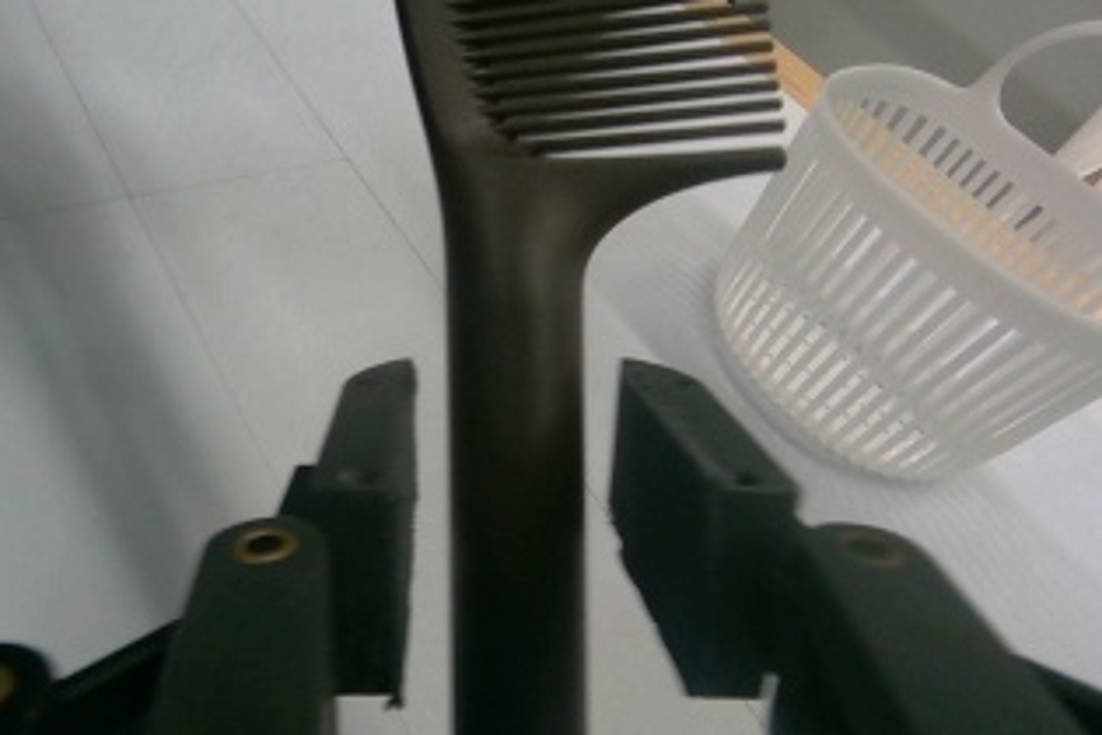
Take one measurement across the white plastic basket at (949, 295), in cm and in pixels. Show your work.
Actual size ≈ 14.5 cm
Edge pixels: (953, 89), (953, 470)
Size in pixels = 470 - 89 = 381 px
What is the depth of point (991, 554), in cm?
27.9
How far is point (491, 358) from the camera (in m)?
0.089
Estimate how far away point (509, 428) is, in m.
0.088
